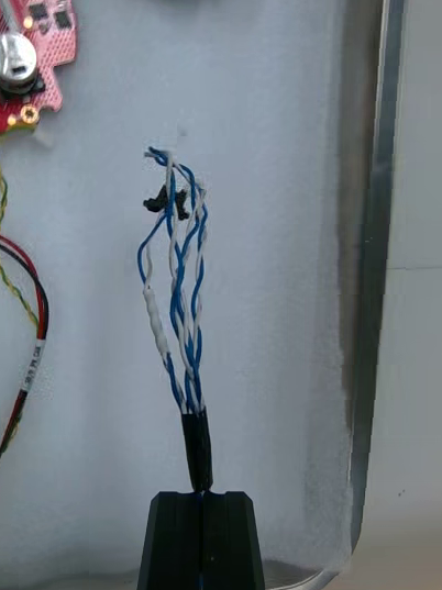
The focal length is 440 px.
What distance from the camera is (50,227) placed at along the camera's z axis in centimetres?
18.1

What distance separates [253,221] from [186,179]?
0.037 metres

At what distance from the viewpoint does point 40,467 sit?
198mm

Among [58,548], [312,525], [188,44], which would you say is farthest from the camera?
[312,525]

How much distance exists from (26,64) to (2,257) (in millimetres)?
76

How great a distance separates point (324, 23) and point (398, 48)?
37 mm

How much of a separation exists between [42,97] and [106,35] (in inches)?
1.47

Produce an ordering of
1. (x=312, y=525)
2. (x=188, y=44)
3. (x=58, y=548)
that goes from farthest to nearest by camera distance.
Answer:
(x=312, y=525) → (x=58, y=548) → (x=188, y=44)

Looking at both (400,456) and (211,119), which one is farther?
(400,456)

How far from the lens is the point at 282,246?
0.211m

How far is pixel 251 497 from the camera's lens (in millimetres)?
230

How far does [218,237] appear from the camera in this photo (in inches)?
7.93

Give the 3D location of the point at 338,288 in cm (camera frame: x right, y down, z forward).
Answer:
(5.9, -0.3, 22.2)

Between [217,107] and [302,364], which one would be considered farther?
[302,364]

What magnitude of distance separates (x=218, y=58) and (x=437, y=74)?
4.47 inches

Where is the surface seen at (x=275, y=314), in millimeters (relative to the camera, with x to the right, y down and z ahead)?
(27, 10, 216)

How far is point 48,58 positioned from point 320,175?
128 millimetres

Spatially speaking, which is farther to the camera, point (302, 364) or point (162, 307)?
point (302, 364)

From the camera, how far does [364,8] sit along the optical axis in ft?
0.642

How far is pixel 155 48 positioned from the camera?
0.179 metres

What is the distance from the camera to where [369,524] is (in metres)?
0.263

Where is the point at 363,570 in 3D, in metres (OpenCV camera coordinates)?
(0.088, 0.170, 0.269)

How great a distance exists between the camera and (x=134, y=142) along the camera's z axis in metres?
0.184
